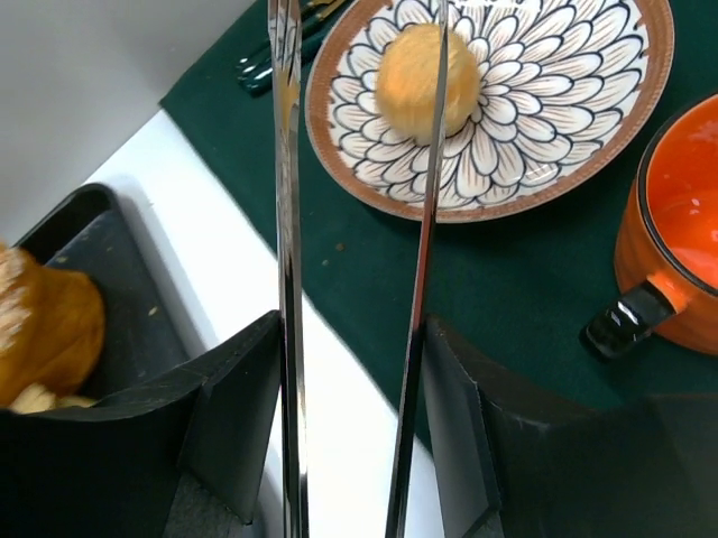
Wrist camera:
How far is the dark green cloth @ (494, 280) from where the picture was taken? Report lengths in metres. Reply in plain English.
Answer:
The dark green cloth @ (494, 280) appears at a camera distance of 0.237 metres.
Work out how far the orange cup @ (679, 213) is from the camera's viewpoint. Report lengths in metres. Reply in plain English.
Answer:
The orange cup @ (679, 213) lies at roughly 0.212 metres from the camera.
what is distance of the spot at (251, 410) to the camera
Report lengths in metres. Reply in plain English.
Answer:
From where the picture was taken, the spot at (251, 410) is about 0.108 metres away.
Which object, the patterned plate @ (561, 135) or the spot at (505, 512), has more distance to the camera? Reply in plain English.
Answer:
As for the patterned plate @ (561, 135) and the spot at (505, 512), the farther away is the patterned plate @ (561, 135).
